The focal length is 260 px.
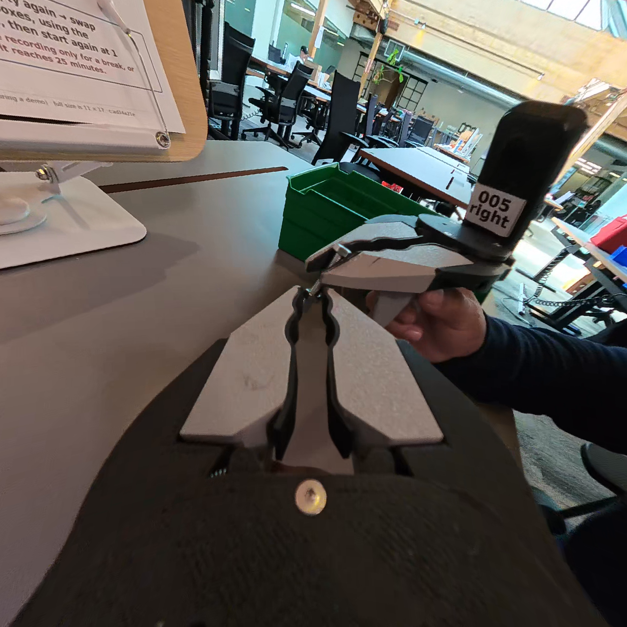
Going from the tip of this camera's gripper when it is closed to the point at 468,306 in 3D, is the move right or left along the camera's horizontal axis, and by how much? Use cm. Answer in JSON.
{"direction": "right", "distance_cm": 12.1}

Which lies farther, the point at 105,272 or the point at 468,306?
the point at 105,272

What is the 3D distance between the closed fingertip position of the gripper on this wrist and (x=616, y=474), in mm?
579

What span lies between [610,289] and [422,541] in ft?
9.012

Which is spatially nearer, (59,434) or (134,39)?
(59,434)

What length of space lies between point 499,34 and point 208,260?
772.9 cm

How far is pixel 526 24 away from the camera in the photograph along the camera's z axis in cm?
467.4

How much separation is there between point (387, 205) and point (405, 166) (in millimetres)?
1597

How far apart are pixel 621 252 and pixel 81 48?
127.34 inches

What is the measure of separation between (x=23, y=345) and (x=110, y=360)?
2.18 inches

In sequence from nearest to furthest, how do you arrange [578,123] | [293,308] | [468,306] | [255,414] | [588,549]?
[255,414], [293,308], [578,123], [468,306], [588,549]

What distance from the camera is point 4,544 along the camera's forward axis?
0.405 feet

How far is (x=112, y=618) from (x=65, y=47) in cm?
30.3

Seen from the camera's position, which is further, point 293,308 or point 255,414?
point 293,308

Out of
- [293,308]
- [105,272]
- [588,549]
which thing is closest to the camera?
[293,308]

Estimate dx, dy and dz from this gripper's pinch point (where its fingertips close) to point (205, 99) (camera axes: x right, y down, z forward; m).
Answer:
(-0.294, -0.571, 0.566)

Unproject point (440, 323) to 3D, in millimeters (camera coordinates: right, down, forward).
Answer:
(109, 9, 226)

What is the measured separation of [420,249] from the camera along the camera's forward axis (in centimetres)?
16.4

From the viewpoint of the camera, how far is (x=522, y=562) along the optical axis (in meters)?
0.043

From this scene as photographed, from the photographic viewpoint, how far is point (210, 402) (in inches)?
2.84

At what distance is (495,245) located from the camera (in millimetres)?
195

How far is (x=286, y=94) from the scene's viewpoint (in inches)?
128.21

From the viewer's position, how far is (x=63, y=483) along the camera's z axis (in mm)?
145

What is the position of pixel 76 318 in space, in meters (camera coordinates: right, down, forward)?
(-0.192, 0.004, 0.213)

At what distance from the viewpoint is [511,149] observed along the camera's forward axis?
0.558 ft

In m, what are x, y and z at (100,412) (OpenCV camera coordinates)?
(-0.141, 0.065, 0.173)

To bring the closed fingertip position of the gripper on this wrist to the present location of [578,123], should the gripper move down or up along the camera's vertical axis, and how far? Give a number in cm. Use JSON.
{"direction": "up", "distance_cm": 9.0}
